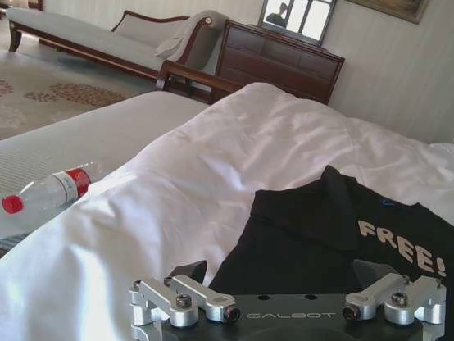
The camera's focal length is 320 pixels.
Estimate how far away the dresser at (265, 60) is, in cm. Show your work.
True size ≈ 113.5 cm
Edges: (221, 47), (335, 81)
Size in the image = √((335 - 221)² + (81 - 47)²) = 119 px
Distance from the camera = focal length · true size / size in the image = 320 · 113.5 / 119 = 305.2 cm
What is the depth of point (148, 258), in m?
0.35
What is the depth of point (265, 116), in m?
1.11
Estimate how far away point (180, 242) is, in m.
0.40
